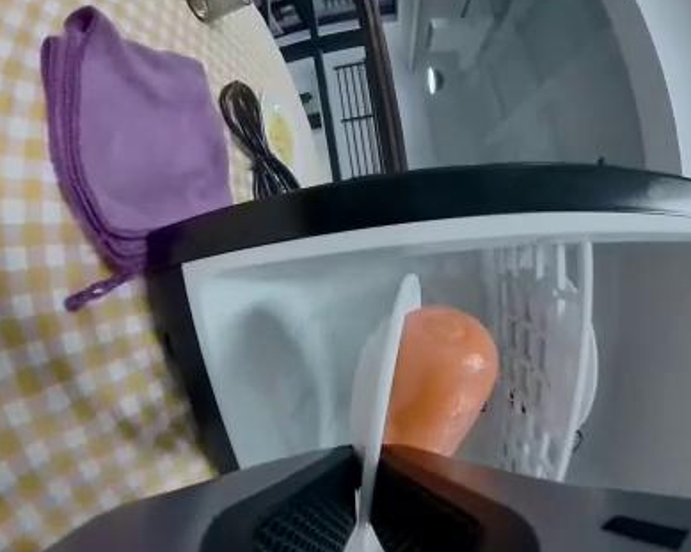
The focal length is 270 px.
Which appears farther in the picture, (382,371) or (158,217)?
(158,217)

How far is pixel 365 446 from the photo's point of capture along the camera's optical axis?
88mm

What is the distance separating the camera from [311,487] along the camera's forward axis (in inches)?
2.70

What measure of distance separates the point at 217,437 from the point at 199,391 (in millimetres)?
27

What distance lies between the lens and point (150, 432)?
0.10 m

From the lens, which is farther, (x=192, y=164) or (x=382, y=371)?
(x=192, y=164)

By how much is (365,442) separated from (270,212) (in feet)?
0.31

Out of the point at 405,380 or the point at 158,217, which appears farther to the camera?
the point at 158,217

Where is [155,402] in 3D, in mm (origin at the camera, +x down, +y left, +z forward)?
(59, 95, 109)

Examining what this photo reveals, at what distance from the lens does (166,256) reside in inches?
4.45

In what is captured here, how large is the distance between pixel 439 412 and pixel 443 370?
0.060 feet

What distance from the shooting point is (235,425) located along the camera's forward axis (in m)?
0.12

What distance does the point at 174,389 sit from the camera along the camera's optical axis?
122 mm

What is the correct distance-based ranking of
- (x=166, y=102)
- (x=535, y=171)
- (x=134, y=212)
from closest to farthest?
(x=535, y=171), (x=134, y=212), (x=166, y=102)

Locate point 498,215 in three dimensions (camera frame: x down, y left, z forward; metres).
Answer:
(-0.024, -0.056, 0.091)

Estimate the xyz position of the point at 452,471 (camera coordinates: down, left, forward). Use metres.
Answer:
(0.062, -0.034, 0.067)

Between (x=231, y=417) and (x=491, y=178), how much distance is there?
156 mm

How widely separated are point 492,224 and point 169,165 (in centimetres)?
16.3

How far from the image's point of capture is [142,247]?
114mm

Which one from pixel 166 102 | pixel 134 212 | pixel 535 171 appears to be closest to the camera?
pixel 535 171

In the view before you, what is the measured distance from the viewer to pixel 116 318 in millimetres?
102

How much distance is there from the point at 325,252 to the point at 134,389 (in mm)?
109

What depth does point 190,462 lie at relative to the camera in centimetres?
11.5
